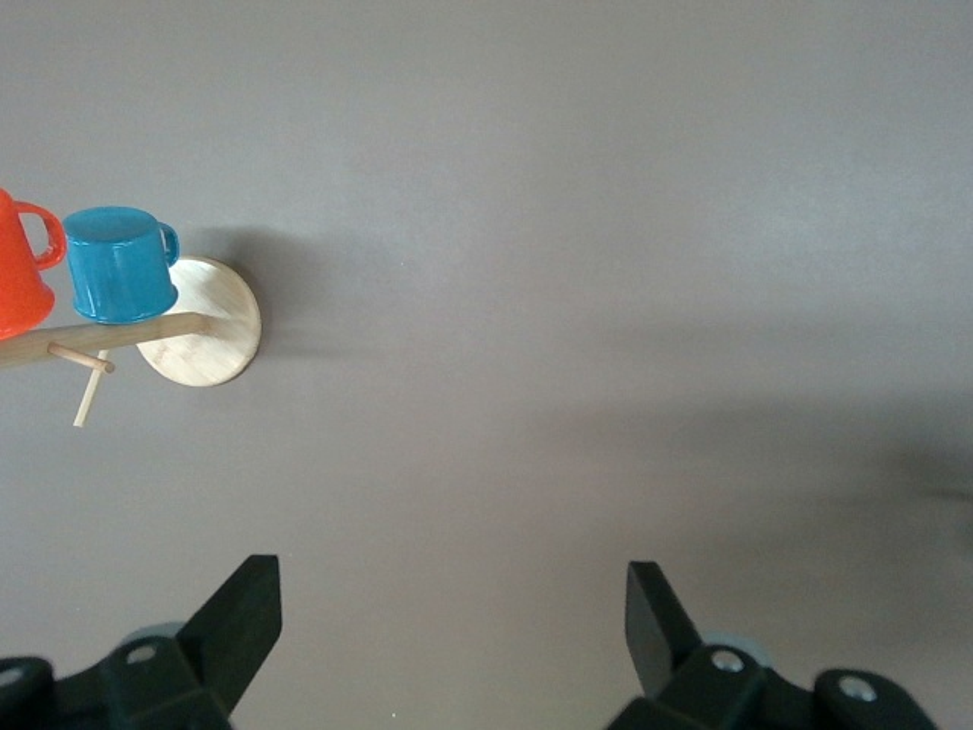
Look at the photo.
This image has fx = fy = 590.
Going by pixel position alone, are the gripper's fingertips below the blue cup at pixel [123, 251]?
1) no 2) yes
2
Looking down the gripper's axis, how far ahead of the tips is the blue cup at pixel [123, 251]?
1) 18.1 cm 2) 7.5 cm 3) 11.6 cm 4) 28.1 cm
4
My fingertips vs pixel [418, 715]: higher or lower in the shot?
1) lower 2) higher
2
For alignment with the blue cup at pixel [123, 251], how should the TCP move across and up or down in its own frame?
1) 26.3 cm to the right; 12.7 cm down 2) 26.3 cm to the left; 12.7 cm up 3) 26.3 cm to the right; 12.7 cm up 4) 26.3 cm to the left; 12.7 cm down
2
